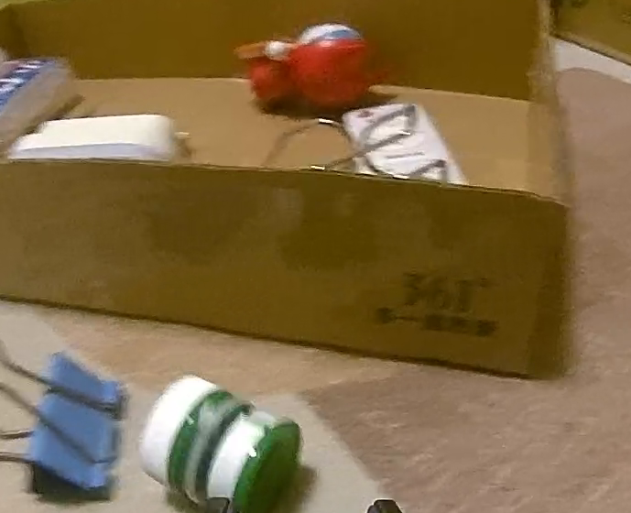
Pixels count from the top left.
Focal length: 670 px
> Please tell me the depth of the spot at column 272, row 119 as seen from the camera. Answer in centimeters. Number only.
35.8
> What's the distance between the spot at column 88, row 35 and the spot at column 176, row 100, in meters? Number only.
0.086
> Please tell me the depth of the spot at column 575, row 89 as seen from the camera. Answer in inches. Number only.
15.1
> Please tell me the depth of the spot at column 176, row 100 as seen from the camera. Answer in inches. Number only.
15.3
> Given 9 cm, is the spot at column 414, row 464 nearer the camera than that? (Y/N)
N.
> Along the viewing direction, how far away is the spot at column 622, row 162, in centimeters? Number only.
31.5
